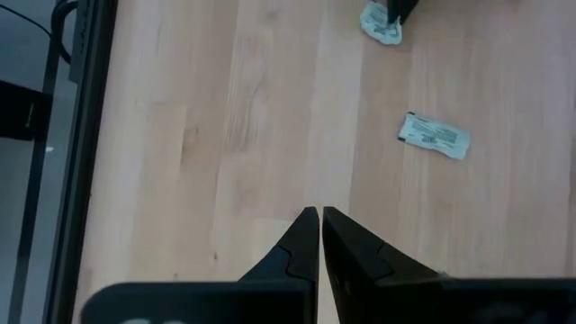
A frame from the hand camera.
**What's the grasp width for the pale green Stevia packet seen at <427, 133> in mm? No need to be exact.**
27

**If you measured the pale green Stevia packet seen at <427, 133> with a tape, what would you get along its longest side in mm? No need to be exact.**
60

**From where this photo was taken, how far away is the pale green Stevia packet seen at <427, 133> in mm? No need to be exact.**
273

